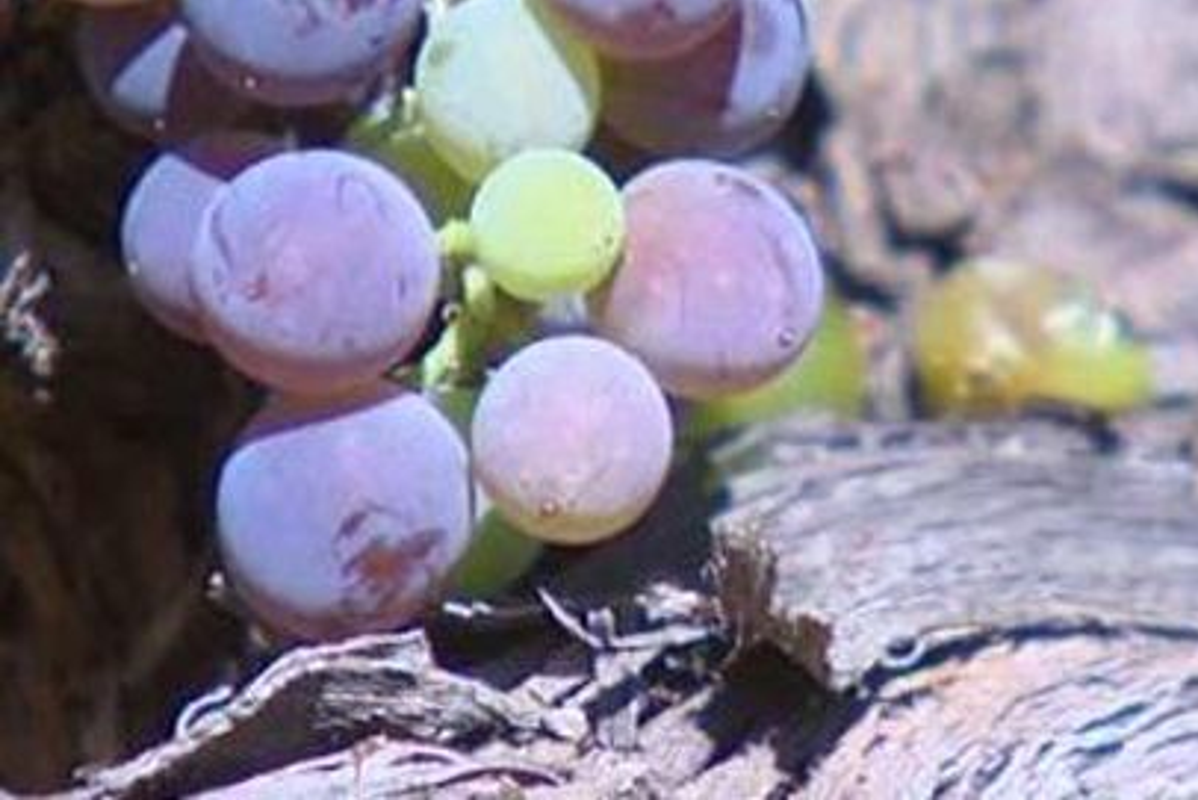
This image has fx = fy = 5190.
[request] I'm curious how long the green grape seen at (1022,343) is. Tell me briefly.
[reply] That's around 1.6 cm.
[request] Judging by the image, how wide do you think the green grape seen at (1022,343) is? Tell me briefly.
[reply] It measures about 1.0 cm.
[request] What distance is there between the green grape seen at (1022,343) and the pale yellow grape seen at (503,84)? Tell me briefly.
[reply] They're about 7.0 cm apart.
